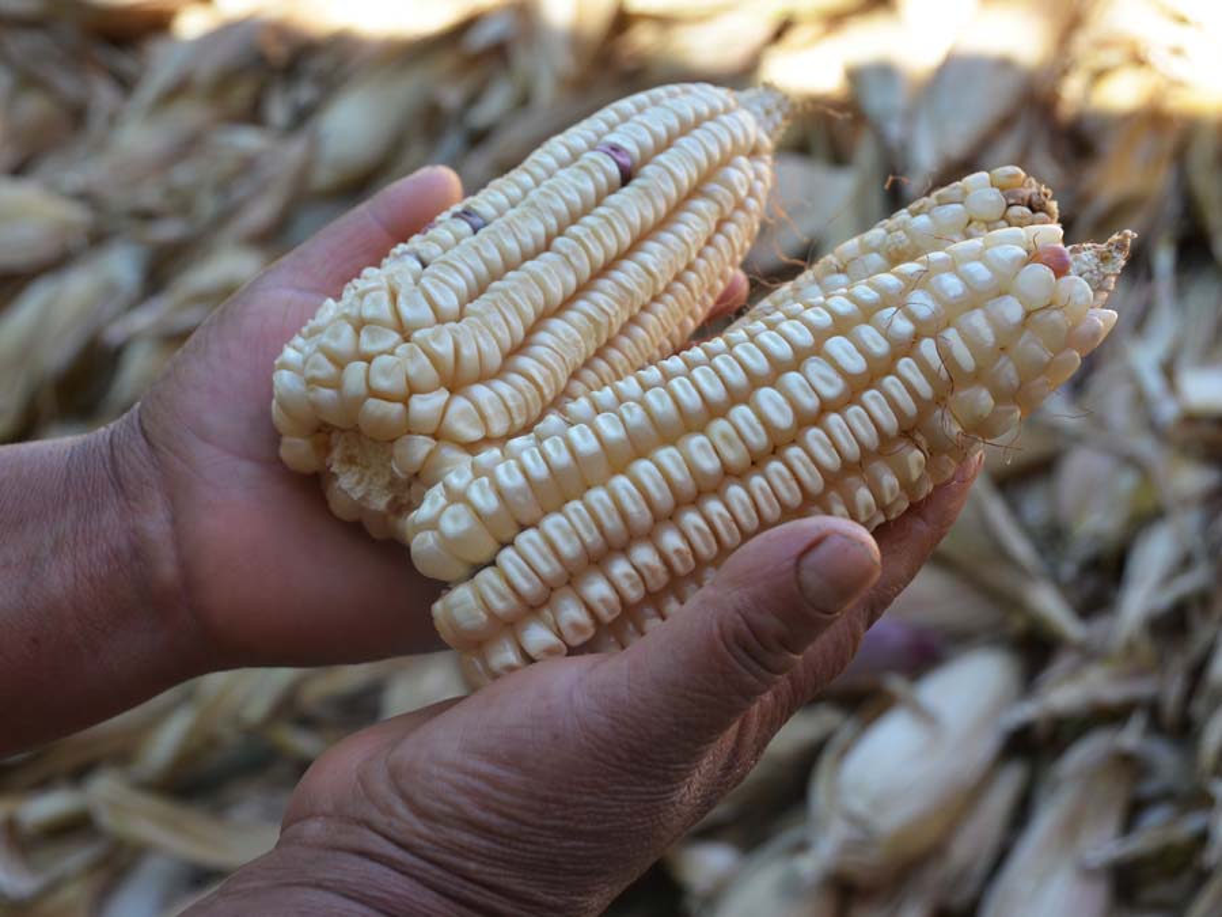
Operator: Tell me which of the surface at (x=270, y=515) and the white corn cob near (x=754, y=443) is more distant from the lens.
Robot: the surface at (x=270, y=515)
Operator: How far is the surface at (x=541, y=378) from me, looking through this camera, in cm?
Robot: 43 centimetres
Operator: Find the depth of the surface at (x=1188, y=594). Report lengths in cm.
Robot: 54 centimetres
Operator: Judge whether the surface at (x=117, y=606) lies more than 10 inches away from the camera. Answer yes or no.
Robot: yes
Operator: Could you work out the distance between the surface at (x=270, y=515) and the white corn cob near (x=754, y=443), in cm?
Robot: 13 centimetres
